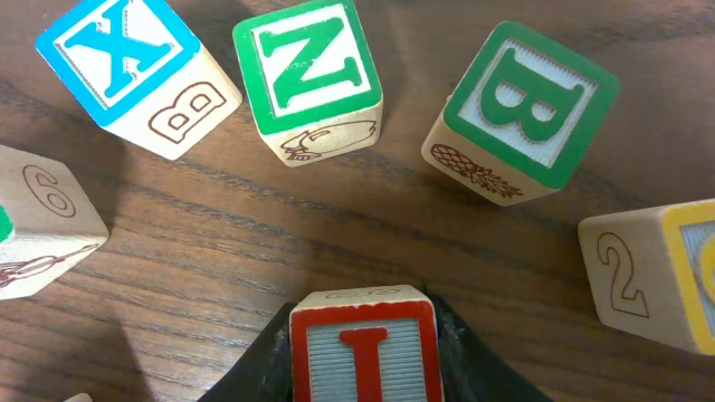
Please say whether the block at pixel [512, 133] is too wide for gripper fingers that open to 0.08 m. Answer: No
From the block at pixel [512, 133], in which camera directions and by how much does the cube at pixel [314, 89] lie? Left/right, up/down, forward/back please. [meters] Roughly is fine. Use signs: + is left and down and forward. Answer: 0.04, -0.01, 0.00
